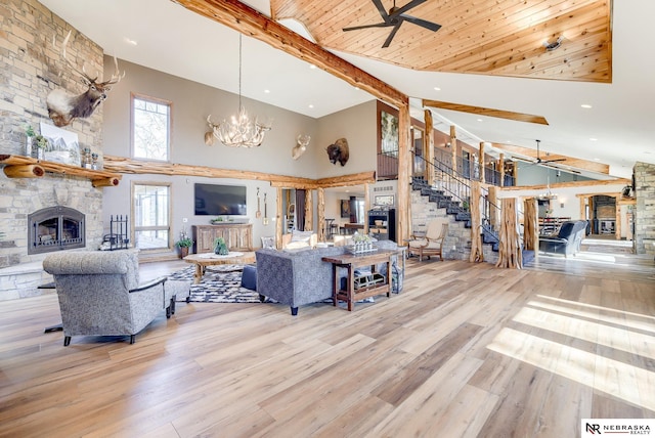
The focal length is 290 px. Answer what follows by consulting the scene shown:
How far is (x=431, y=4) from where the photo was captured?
13.5 ft

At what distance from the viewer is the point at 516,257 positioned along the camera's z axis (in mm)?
6496

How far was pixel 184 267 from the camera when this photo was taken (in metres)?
6.82

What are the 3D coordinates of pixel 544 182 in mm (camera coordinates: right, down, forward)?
(12096, -2021, 16125)

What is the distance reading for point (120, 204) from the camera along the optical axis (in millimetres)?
7391

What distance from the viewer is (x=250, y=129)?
23.3 feet

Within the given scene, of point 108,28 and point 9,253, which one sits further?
point 108,28

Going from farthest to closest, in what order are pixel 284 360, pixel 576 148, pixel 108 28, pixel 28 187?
pixel 576 148 → pixel 108 28 → pixel 28 187 → pixel 284 360

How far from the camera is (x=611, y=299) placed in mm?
4227

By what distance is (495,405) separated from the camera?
188 centimetres

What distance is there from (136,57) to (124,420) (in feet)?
27.6

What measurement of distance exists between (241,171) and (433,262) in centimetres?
665

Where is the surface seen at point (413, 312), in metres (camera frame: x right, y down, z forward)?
(1.09, 1.19, 3.67)

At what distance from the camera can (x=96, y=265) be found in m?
2.56

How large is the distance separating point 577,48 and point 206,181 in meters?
8.77

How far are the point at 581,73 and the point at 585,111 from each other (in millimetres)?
1531

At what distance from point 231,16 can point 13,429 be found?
5164 mm

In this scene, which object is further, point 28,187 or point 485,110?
point 485,110

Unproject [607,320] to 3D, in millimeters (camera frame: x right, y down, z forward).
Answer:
(3266, 1188, 3383)

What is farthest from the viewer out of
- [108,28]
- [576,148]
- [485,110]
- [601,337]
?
[576,148]

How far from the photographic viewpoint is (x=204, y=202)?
8852mm

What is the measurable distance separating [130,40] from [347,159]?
22.9 feet

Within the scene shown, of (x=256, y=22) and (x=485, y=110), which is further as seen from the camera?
(x=485, y=110)
